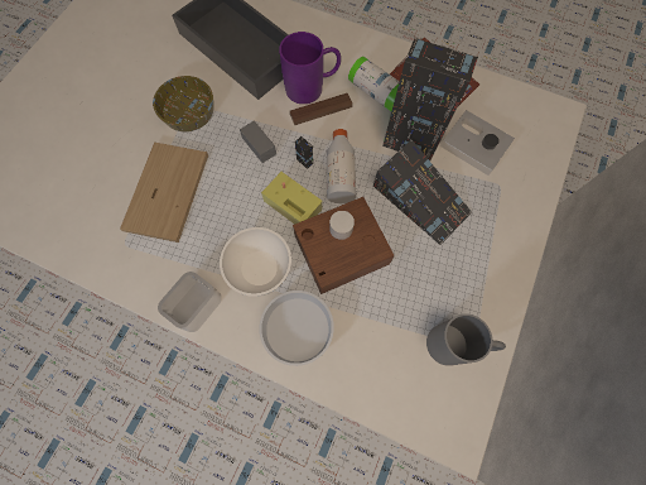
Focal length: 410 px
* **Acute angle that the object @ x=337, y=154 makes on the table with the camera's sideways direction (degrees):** 90
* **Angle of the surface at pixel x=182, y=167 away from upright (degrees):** 90
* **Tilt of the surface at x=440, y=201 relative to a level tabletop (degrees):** 20
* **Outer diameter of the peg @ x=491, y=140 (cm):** 3.0
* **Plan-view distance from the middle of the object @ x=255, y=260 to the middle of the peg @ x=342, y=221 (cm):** 16.1
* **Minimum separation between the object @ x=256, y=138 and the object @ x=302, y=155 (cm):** 4.3
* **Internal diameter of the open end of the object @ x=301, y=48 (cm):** 7.9
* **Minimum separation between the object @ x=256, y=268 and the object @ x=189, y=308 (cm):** 2.2
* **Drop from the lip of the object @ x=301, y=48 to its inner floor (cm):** 10.7
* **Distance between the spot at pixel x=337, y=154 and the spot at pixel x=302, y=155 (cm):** 7.1
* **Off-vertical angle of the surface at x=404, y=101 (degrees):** 0
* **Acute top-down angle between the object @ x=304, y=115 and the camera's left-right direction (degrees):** 21
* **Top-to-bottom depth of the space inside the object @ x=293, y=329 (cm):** 3.1
